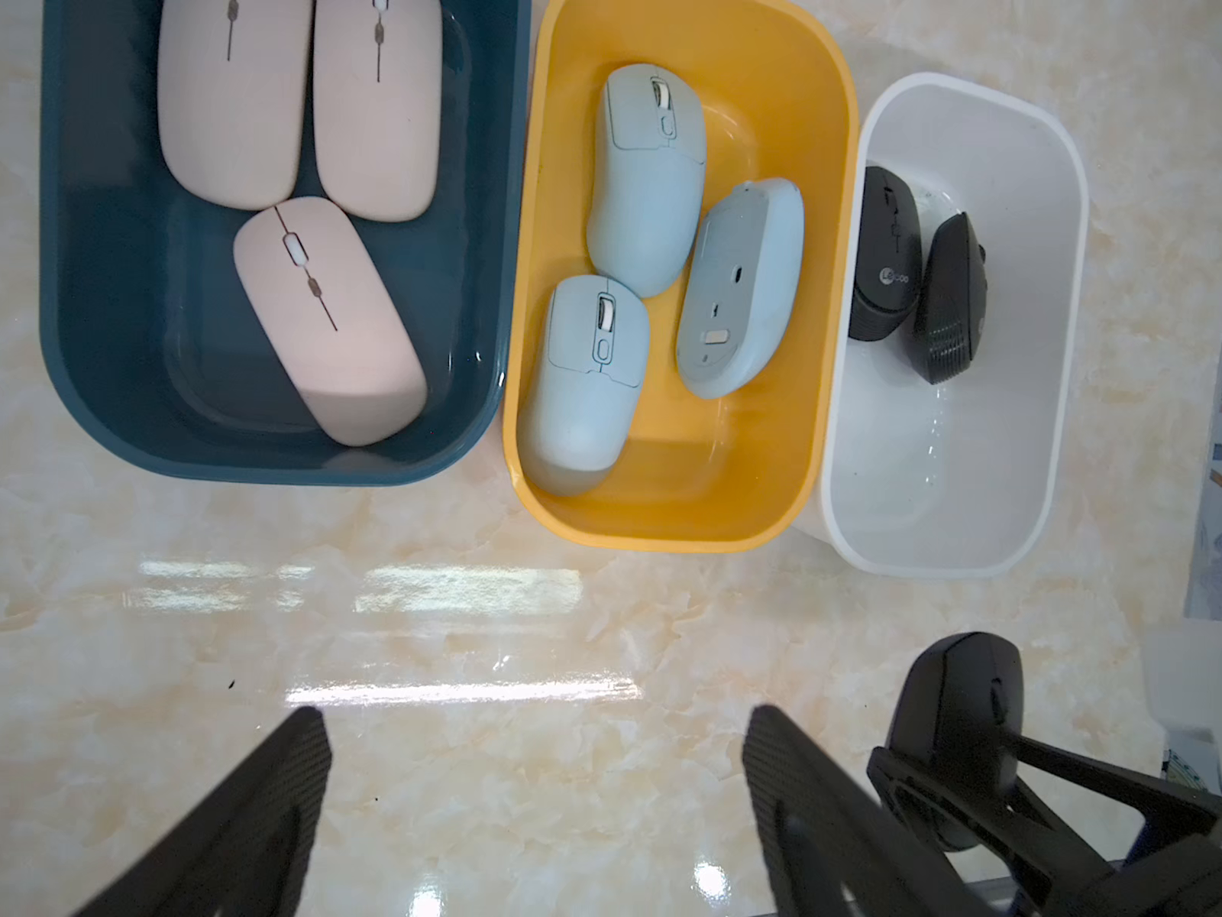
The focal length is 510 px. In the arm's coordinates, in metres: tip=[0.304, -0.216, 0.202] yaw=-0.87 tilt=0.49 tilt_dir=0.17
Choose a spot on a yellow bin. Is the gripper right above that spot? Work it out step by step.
Yellow bin: at (712, 479)
Going straight down, the gripper lands at: (450, 529)
Gap right in the image ≈ 0.155 m
Gap up in the image ≈ 0.022 m
Image right, in the arm's axes = (cos(yaw), sin(yaw)) = (cos(-0.87), sin(-0.87)) = (0.645, -0.764)
Image up, in the arm's axes = (-sin(yaw), cos(yaw)) = (0.764, 0.645)
Move = gap right × image right + gap up × image up = 0.155 × (0.645, -0.764) + 0.022 × (0.764, 0.645) = (0.117, -0.104) m
New position = tip + move = (0.304, -0.216) + (0.117, -0.104) = (0.421, -0.320) m
Length of the move = √(0.117² + (-0.104)²) = 0.157 m
Lined up (within 0.02 m)? 0.157 ≥ 0.02, so no
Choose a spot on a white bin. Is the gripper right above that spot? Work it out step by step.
White bin: at (931, 501)
Going straight down, the gripper lands at: (450, 529)
Gap right in the image ≈ 0.325 m
Gap up in the image ≈ 0.003 m
Image right, in the arm's axes = (cos(yaw), sin(yaw)) = (cos(-0.87), sin(-0.87)) = (0.645, -0.764)
Image up, in the arm's axes = (-sin(yaw), cos(yaw)) = (0.764, 0.645)
Move = gap right × image right + gap up × image up = 0.325 × (0.645, -0.764) + 0.003 × (0.764, 0.645) = (0.212, -0.246) m
New position = tip + move = (0.304, -0.216) + (0.212, -0.246) = (0.516, -0.462) m
Length of the move = √(0.212² + (-0.246)²) = 0.325 m
Lined up (within 0.02 m)? 0.325 ≥ 0.02, so no
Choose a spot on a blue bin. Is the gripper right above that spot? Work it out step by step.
Blue bin: at (167, 374)
Going straight down, the gripper lands at: (450, 529)
Gap right in the image ≈ -0.128 m
Gap up in the image ≈ 0.076 m
Image right, in the arm's axes = (cos(yaw), sin(yaw)) = (cos(-0.87), sin(-0.87)) = (0.645, -0.764)
Image up, in the arm's axes = (-sin(yaw), cos(yaw)) = (0.764, 0.645)
Move = gap right × image right + gap up × image up = -0.128 × (0.645, -0.764) + 0.076 × (0.764, 0.645) = (-0.024, 0.147) m
New position = tip + move = (0.304, -0.216) + (-0.024, 0.147) = (0.280, -0.069) m
Length of the move = √((-0.024)² + 0.147²) = 0.149 m
Lined up (within 0.02 m)? 0.149 ≥ 0.02, so no
